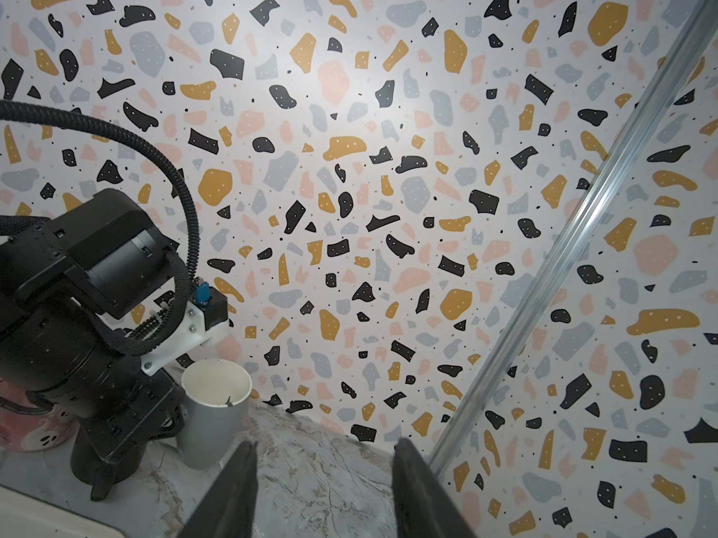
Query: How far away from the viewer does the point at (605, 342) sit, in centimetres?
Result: 55
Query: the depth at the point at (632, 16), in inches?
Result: 24
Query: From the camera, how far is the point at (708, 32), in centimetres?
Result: 59
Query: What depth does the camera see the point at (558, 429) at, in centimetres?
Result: 55
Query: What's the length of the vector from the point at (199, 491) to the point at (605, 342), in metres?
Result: 0.63
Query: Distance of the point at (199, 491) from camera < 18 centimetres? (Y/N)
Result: N
